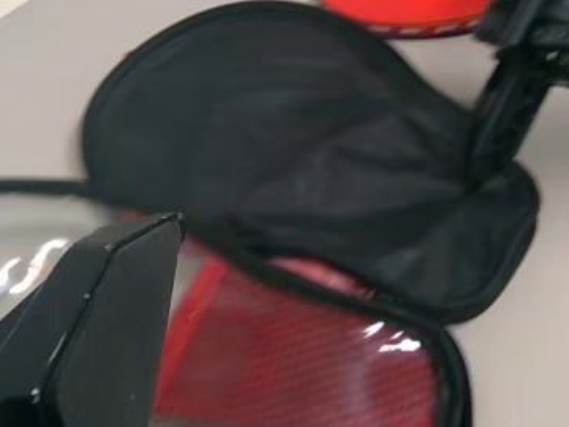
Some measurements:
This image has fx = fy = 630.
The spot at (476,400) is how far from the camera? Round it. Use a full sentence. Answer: The range from the camera to the spot at (476,400) is 23cm.
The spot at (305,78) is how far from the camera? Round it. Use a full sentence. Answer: The range from the camera to the spot at (305,78) is 38cm.
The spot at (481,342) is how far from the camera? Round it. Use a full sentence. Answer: The range from the camera to the spot at (481,342) is 25cm.
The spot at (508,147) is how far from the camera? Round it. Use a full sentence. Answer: The range from the camera to the spot at (508,147) is 31cm.
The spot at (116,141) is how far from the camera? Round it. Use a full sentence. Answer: The range from the camera to the spot at (116,141) is 35cm.
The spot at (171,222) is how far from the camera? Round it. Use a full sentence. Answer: The range from the camera to the spot at (171,222) is 10cm.
